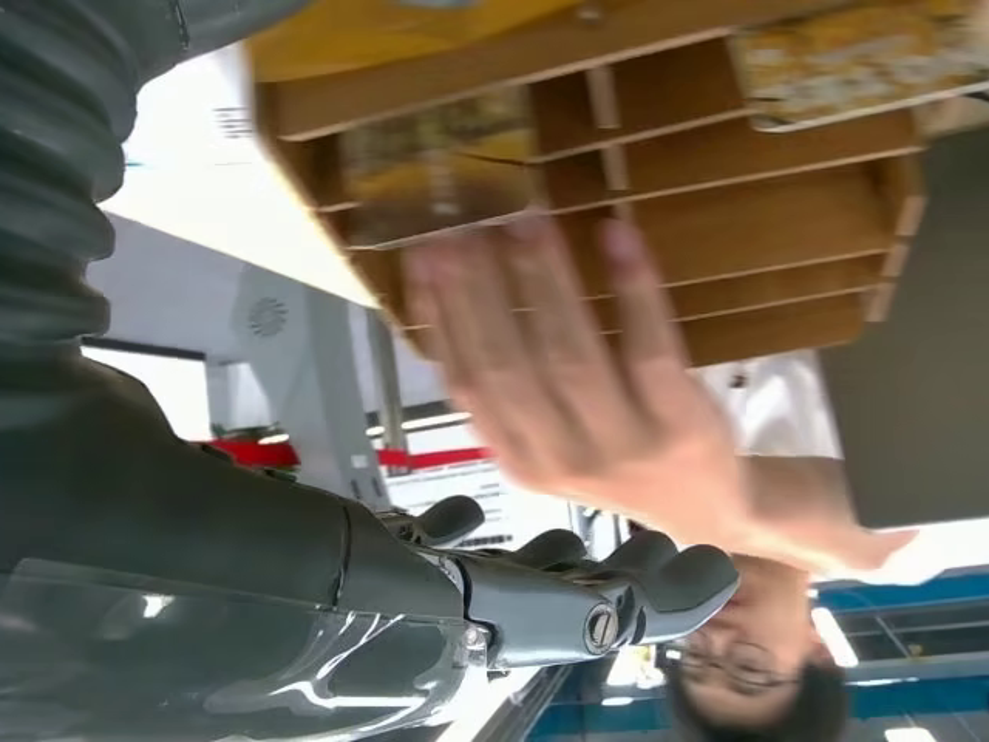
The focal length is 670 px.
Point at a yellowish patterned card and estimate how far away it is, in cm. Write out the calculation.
Position in the image: (439, 170)
Endpoints: (427, 109), (457, 226)
Apparent span = sqrt((457 - 427)**2 + (226 - 109)**2) = 121 px
True span ~ 3.8 cm
Depth = focal length * true span / apparent span = 670 * 3.8 / 121 = 21.0 cm
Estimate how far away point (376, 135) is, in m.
0.213
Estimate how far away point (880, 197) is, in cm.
27.6
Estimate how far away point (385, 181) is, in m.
0.221
